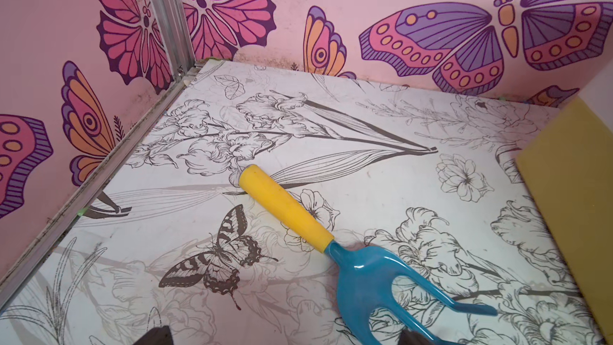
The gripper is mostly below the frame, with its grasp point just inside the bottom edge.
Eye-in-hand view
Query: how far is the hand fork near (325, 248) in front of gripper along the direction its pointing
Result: 9.6 cm
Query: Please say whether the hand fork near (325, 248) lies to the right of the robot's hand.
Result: yes
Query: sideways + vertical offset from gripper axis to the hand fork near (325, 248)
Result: right: 3.1 cm and down: 2.8 cm
